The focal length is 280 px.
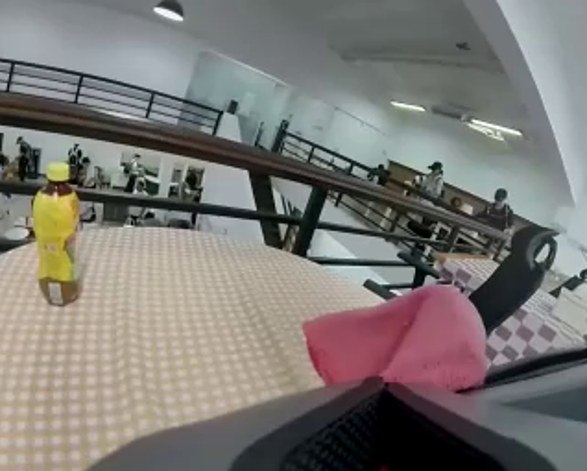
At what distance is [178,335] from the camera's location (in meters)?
0.471

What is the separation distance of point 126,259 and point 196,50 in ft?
25.874

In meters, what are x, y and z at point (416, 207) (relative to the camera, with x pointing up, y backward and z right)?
(0.171, -1.519, 0.713)

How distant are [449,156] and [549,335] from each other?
6837 millimetres

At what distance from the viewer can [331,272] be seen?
838 millimetres

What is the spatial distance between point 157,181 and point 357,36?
21.117ft

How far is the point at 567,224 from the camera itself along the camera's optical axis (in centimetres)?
435.6

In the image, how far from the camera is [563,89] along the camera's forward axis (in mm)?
1943

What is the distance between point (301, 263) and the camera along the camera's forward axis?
84.9 cm

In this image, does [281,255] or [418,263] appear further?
[418,263]

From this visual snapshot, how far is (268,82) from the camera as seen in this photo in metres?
7.564

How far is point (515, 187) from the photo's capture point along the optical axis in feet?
17.433

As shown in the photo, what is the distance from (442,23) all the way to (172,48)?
20.152 ft

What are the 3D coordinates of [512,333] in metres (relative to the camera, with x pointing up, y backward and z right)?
(-0.537, -1.114, 1.129)

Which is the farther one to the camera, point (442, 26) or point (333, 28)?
point (333, 28)

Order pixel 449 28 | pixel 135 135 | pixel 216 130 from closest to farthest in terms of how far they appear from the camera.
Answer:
1. pixel 135 135
2. pixel 449 28
3. pixel 216 130

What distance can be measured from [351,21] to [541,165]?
223.50 inches

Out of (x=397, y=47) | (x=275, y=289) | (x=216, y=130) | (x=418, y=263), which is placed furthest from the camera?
(x=216, y=130)

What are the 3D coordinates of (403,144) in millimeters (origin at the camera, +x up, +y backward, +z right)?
(2709, -7451, 3083)

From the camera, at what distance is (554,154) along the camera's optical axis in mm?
2640

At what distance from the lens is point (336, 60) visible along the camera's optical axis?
24.499 feet

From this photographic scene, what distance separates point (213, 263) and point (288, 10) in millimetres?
7748

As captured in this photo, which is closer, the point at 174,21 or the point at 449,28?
the point at 449,28
